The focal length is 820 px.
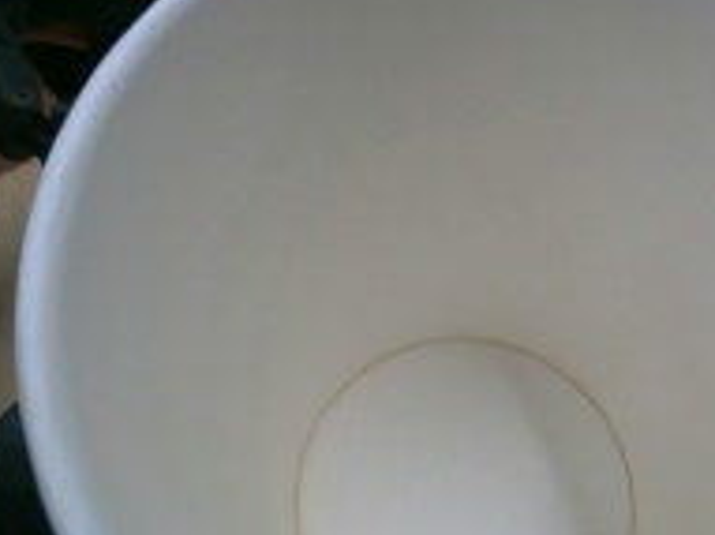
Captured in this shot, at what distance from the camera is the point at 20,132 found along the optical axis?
0.759 ft

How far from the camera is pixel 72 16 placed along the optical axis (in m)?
0.283

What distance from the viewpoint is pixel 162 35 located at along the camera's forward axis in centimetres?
7.1

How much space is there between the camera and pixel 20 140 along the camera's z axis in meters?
0.233
